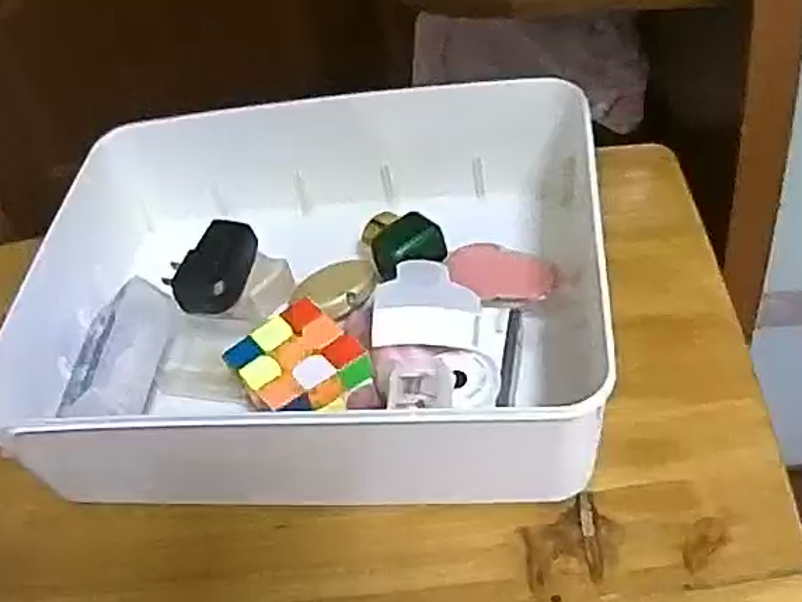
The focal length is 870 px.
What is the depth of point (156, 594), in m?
0.41
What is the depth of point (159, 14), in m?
1.20
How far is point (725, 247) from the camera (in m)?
0.75
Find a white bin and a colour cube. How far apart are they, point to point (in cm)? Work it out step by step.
White bin: at (492, 159), depth ≈ 51.3 cm
Colour cube: at (299, 361), depth ≈ 40.8 cm
Offset in the image plane ≈ 16.5 cm
Depth offset = 51.3 - 40.8 = 10.5 cm
Straight-line distance = sqrt(offset in the image plane^2 + depth offset^2) = sqrt(16.5^2 + 10.5^2) = 19.6 cm
